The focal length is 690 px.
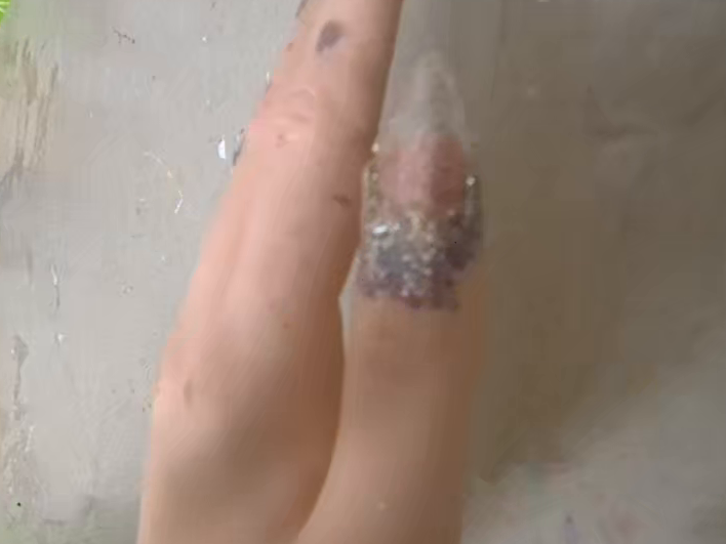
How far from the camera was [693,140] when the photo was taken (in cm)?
14.6

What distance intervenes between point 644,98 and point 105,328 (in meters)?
0.27

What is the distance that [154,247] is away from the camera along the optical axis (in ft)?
1.00

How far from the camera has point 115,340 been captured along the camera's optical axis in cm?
33.2

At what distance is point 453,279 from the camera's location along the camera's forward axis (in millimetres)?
91

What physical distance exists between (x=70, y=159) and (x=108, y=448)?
0.16m

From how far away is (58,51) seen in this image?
0.42 metres

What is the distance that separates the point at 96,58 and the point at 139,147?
0.08m

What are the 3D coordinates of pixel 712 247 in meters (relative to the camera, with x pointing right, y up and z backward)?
(0.063, 0.003, -0.141)

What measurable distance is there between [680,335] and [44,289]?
0.38 meters

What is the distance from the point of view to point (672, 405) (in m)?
0.14

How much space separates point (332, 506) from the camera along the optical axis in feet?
0.31

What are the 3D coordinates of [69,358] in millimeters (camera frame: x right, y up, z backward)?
(-170, -46, -375)

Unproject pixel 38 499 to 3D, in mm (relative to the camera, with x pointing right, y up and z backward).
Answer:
(-208, -135, -402)

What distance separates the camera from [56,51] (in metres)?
0.42

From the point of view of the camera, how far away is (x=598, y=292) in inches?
6.09

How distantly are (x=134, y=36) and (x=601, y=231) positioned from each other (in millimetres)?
261

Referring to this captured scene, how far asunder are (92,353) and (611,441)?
281 millimetres
